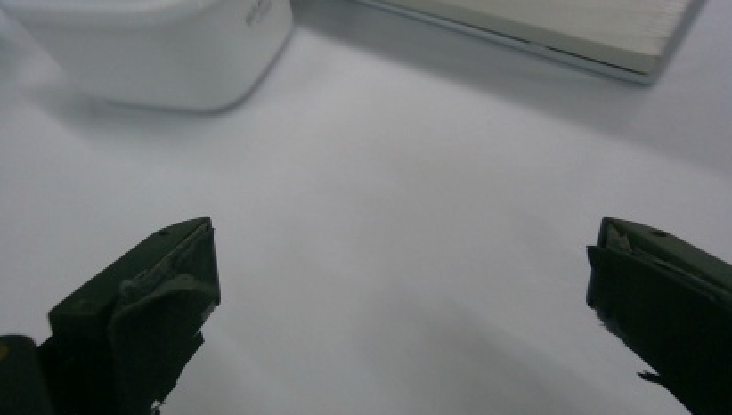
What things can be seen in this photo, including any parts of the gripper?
White rounded object, pale flat board-like object, two dark gripper fingers, white surface
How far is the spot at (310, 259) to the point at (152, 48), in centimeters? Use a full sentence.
The actual distance between the spot at (310, 259) and the point at (152, 48) is close to 12.8 cm.
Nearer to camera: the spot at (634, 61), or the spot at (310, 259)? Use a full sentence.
Between the spot at (634, 61) and the spot at (310, 259), the one closer to the camera is the spot at (310, 259).
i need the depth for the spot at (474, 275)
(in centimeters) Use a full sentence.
In camera coordinates, the spot at (474, 275) has a depth of 14.5 cm.
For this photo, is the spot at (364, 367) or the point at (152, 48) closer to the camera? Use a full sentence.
Of the spot at (364, 367) and the point at (152, 48), the one in front from the camera's view is the spot at (364, 367).
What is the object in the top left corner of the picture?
It is a smooth, white object with rounded corners, possibly a container, only partly in view.
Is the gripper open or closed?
Open
